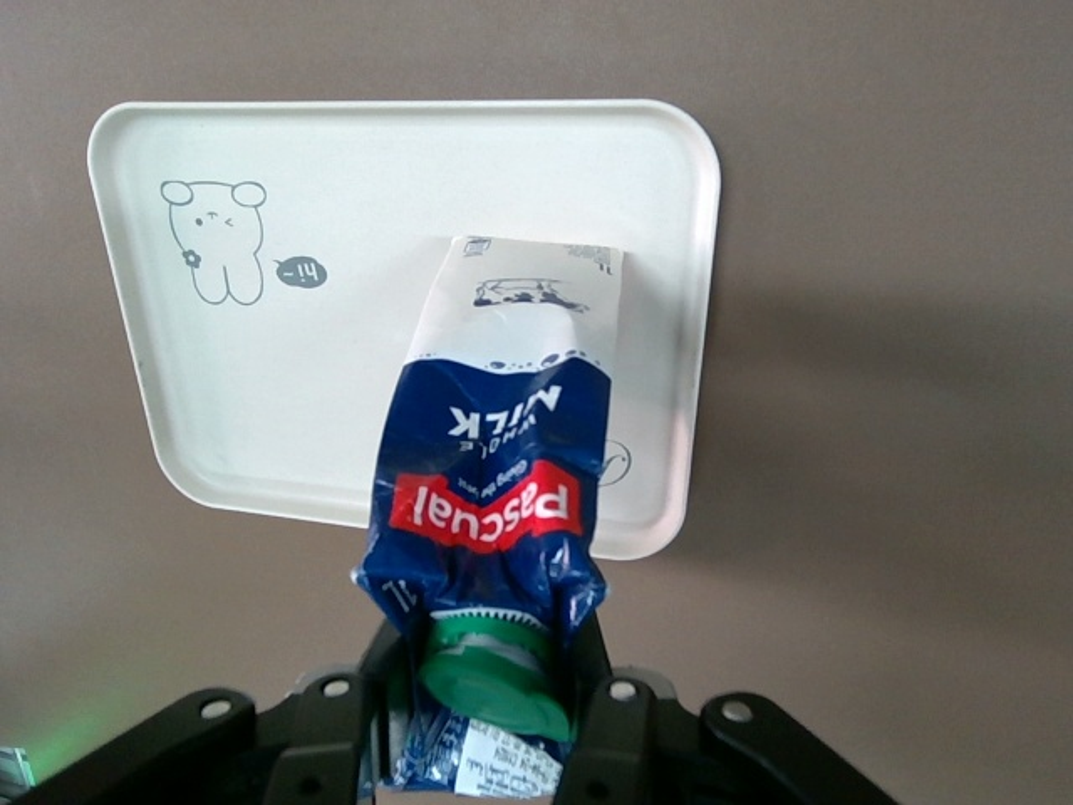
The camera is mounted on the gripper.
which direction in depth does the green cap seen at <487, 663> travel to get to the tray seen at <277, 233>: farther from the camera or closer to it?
Farther.
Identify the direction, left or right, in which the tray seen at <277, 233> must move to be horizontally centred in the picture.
Right.
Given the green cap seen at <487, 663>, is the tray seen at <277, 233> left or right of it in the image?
Left.
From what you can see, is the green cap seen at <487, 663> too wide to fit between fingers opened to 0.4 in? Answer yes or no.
Yes.
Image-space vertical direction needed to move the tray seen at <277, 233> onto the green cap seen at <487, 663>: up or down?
Down.
